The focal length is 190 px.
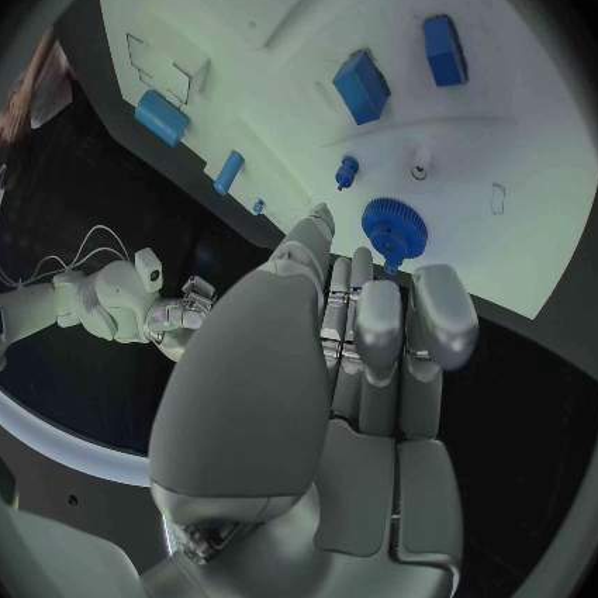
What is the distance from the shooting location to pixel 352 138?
0.108 meters

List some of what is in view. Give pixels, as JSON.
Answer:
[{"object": "board", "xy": [542, 138]}]

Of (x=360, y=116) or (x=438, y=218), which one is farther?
(x=438, y=218)

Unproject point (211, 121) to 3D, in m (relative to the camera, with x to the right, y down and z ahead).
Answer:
(-0.088, -0.147, 0.153)

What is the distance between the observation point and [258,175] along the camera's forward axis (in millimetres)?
195

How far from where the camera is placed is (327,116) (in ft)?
0.310

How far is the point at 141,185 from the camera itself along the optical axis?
0.530 m

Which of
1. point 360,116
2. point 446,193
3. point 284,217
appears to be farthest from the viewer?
point 284,217

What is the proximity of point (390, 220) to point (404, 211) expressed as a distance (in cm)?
1.4

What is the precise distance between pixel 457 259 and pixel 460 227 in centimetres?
4.1

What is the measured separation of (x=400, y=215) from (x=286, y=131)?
4.10 inches

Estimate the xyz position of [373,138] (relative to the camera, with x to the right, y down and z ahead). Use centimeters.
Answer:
(4.7, -8.0, 9.9)

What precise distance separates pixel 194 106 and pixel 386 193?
7.59 inches

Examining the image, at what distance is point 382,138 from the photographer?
0.096 metres

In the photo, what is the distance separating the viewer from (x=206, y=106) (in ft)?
0.439

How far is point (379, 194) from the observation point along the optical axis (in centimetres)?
14.2

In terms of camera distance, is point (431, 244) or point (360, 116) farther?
point (431, 244)

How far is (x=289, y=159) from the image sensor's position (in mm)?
162
